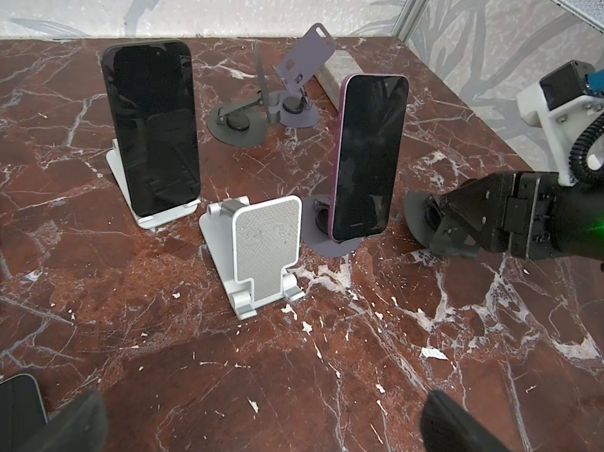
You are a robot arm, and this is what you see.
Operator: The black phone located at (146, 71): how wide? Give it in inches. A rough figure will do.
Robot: approximately 3 in
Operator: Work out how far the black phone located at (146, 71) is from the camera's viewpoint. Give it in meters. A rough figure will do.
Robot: approximately 0.27 m
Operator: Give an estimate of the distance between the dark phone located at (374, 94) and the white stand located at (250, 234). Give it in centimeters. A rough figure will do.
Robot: approximately 16 cm
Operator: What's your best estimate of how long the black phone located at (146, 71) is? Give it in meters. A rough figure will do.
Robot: approximately 0.14 m
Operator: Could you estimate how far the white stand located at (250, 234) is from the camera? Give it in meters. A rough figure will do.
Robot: approximately 0.28 m
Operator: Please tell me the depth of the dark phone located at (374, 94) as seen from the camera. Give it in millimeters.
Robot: approximately 298 mm
